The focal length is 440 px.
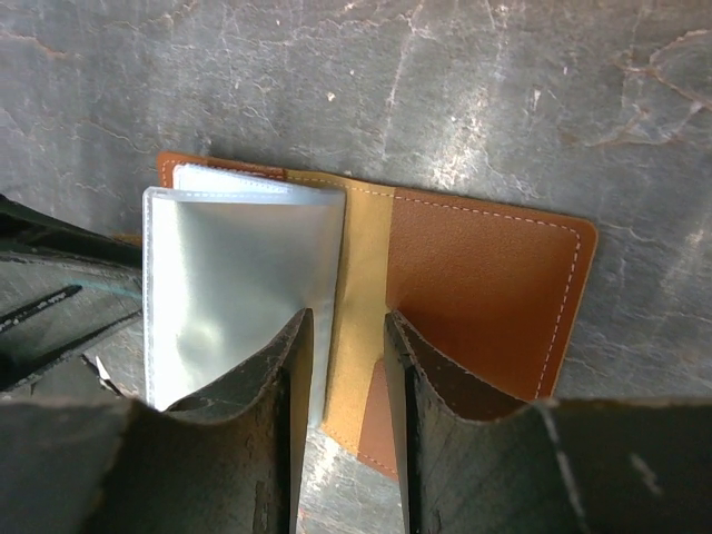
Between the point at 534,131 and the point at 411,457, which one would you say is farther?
the point at 534,131

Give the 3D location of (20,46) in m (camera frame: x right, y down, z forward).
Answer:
(-0.188, -0.126, 0.244)

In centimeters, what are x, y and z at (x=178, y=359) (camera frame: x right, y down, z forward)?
(-6.3, 3.3, 15.6)

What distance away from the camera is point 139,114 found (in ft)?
0.664

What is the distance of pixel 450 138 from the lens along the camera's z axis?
129 millimetres

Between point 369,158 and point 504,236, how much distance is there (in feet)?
0.165

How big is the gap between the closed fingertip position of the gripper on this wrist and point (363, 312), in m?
0.010

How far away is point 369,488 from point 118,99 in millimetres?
212

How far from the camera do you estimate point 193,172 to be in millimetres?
158

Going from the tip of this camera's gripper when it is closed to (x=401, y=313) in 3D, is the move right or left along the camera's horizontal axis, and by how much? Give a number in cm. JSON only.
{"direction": "right", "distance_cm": 1.8}

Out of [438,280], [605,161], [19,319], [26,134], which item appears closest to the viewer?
[605,161]

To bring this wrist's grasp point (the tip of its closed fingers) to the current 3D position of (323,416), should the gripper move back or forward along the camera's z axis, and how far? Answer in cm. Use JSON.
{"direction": "forward", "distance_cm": 3.2}

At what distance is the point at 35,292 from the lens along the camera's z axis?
6.58 inches

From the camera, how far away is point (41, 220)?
0.185 metres

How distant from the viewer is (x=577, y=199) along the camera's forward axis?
0.376 ft

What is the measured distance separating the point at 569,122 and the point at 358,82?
65 millimetres

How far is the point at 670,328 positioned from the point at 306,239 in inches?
4.21

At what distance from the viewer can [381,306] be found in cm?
15.3

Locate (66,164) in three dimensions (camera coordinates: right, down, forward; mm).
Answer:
(-165, -60, 248)

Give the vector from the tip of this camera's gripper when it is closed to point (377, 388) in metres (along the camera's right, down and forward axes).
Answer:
(0.011, 0.028, 0.014)

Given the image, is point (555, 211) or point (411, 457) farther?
point (555, 211)

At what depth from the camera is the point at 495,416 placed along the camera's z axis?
6.8 centimetres

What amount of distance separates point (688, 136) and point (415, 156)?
0.069 meters

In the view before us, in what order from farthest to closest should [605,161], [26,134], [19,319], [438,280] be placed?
[26,134] > [19,319] > [438,280] > [605,161]

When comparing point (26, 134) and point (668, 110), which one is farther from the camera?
point (26, 134)

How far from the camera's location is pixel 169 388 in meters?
0.162

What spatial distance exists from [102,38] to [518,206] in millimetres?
206
